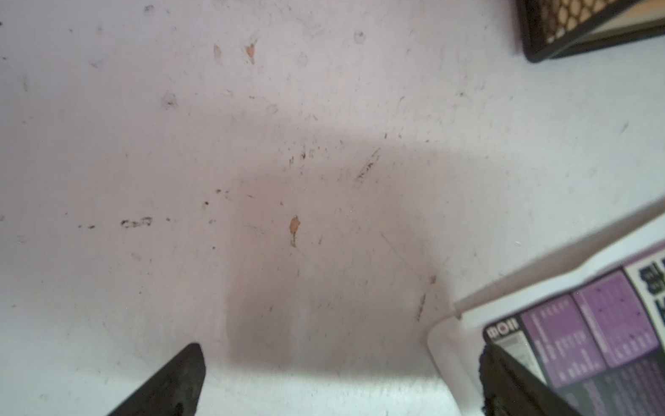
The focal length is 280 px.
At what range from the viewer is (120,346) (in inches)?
4.54

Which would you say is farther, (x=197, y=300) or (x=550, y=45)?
(x=197, y=300)

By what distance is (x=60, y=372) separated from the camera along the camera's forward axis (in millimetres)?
117

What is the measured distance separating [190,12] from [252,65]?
2.8 cm

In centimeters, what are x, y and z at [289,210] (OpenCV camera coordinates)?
(-1.6, 0.1, 10.8)

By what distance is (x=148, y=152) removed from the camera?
10.8 centimetres

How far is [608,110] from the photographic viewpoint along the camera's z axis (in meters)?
0.100

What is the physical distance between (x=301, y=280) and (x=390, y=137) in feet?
0.199

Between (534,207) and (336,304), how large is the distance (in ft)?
0.268

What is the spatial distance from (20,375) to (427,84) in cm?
19.1

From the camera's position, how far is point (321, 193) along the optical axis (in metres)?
0.107

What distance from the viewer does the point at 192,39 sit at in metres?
0.103

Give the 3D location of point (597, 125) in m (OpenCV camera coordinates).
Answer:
(0.097, -0.028, 0.100)

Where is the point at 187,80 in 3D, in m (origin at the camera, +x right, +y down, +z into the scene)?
(-0.053, -0.044, 0.105)

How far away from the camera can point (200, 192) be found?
108mm

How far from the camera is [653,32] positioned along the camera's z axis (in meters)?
0.093

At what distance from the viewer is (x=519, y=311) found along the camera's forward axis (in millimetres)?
107

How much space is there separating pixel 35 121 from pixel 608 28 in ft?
0.669

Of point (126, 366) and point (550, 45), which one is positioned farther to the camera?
point (126, 366)

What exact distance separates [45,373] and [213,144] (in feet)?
0.360
